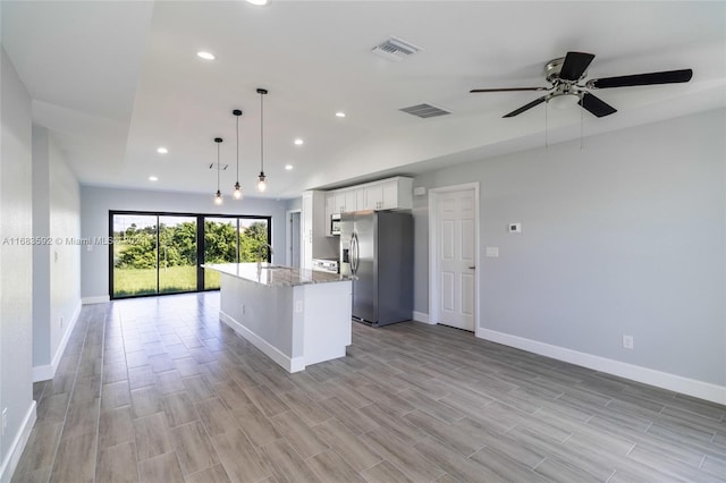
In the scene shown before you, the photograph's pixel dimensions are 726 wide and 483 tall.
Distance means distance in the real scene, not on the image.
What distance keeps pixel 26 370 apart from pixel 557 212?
503 centimetres

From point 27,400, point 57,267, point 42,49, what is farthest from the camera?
point 57,267

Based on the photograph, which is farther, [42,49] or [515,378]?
[515,378]

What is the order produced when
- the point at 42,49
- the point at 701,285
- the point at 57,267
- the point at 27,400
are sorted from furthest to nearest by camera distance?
the point at 57,267
the point at 701,285
the point at 27,400
the point at 42,49

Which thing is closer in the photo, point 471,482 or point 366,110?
point 471,482

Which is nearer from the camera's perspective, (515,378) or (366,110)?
(515,378)

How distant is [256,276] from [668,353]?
13.8 feet

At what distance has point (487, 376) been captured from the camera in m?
3.36

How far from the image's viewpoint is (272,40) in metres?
2.47

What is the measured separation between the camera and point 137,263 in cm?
756

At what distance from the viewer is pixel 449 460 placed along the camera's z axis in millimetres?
2102

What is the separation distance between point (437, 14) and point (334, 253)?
5.41 metres

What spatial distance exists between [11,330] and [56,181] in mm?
2535

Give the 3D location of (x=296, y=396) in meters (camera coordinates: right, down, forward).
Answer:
(-0.58, 1.35, 2.94)

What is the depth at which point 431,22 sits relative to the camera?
2.17m

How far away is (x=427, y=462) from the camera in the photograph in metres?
2.09

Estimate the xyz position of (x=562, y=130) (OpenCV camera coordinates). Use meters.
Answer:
(2.02, -1.12, 3.41)

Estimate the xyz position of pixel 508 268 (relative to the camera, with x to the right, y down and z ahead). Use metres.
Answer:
(1.89, 0.35, 4.37)

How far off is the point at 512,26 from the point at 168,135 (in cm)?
464

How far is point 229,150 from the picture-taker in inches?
219

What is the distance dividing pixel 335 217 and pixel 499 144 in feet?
11.8

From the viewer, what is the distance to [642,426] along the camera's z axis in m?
2.50

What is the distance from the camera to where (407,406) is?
9.06 feet
